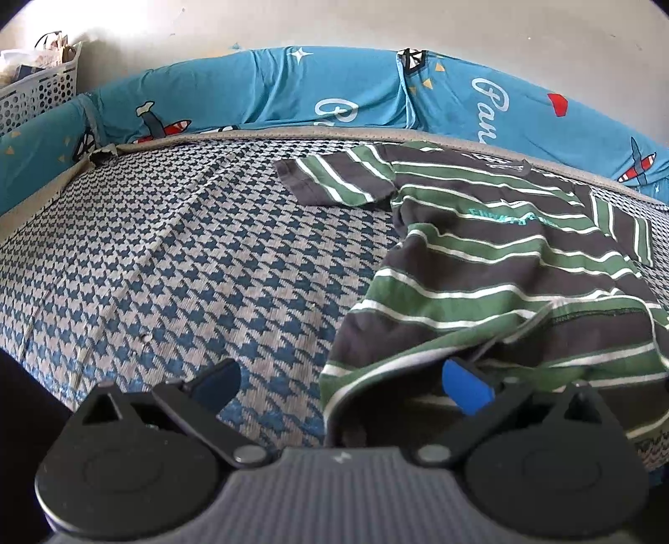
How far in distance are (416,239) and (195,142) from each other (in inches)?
18.38

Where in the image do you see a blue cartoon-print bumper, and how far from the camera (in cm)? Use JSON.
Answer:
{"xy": [272, 92], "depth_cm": 48.0}

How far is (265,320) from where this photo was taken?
0.697 feet

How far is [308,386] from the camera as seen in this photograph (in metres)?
0.179

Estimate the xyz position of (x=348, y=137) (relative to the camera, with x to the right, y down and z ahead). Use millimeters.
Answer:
(11, -256, 486)

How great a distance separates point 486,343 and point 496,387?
0.264 ft

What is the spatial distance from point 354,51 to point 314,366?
0.551 m

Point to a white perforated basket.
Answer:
(38, 92)

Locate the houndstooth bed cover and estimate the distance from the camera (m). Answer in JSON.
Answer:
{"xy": [188, 260], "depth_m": 0.260}

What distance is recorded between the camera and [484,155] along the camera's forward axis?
48.5 centimetres

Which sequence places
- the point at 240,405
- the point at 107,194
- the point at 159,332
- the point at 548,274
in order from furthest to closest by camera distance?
the point at 107,194 > the point at 548,274 > the point at 159,332 > the point at 240,405

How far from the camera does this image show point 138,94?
0.460 m

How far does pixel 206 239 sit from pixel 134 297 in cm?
9.4

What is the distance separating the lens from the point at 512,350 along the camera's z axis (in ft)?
0.581

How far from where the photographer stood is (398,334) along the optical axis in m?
0.193

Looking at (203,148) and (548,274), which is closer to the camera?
(548,274)

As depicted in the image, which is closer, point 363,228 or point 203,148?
point 363,228

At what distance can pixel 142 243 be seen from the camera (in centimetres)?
27.4

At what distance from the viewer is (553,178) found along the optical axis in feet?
1.379

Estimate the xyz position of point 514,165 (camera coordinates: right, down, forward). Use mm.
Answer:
(293, -209, 443)
